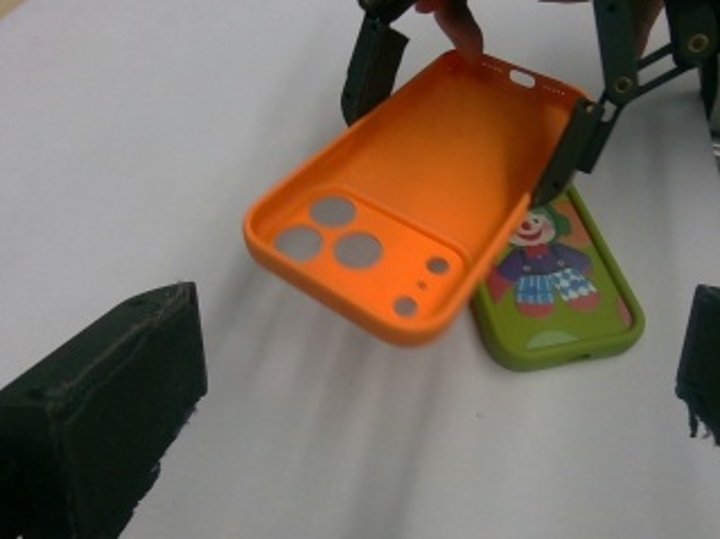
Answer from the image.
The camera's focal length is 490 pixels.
distance between the surface at (461, 237) and the surface at (310, 283)	2.3 inches
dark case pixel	not visible
depth reading for the surface at (657, 267)	9.9 inches
distance camera to the green phone case	9.0 inches
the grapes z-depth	not in the image
